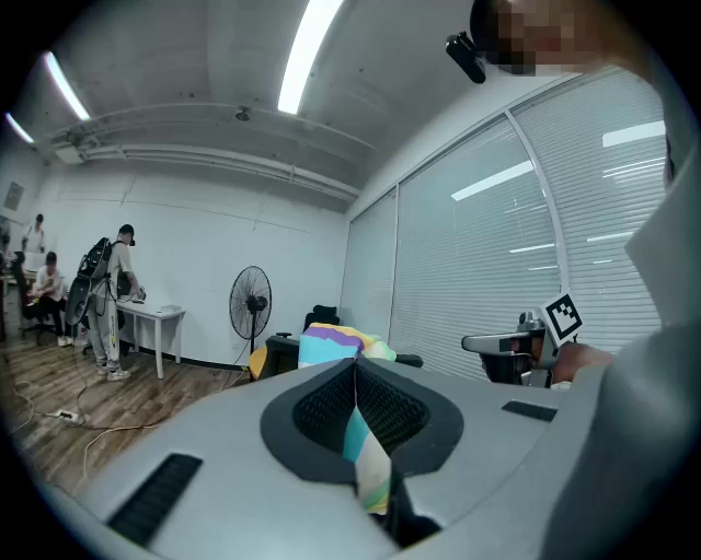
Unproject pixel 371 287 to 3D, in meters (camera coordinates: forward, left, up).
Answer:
(1.641, -0.206, -0.085)

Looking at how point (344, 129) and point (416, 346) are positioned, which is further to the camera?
point (344, 129)

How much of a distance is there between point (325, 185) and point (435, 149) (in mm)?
1523

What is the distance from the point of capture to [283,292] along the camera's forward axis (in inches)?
86.61

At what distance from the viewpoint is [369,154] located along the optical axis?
7.189 ft

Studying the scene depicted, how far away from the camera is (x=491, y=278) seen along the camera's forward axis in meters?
0.676

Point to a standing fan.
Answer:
(251, 302)

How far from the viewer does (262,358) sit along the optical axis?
961mm

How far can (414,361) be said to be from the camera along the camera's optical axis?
25.3cm

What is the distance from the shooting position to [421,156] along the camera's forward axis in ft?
3.923

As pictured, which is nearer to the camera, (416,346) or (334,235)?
(416,346)

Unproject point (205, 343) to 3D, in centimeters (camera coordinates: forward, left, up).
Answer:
(168.6, 193.2, -86.9)

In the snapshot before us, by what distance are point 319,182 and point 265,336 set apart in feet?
7.407

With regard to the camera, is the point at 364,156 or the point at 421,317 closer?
the point at 421,317

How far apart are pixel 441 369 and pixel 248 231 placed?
2.588 m

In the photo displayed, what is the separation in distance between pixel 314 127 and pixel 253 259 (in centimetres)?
209.9

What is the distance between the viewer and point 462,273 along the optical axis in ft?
2.718

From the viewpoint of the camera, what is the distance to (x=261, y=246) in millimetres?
2104

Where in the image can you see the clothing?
[325,341]
